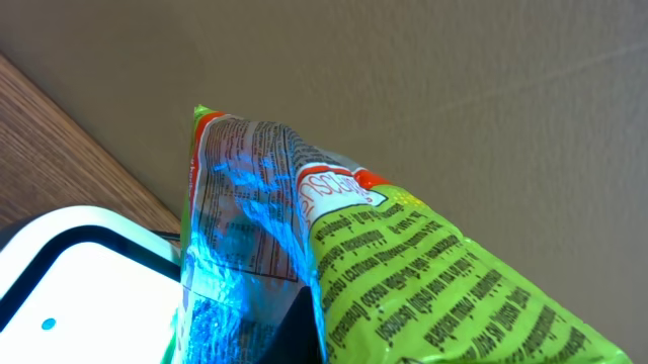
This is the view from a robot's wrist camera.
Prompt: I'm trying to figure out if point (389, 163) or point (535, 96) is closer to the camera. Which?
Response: Point (535, 96)

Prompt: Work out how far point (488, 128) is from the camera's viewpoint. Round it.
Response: ~18 centimeters

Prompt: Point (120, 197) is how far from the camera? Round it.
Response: ~24 centimeters

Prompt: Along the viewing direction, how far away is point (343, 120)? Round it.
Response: ~19 centimeters

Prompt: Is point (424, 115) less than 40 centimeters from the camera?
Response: Yes

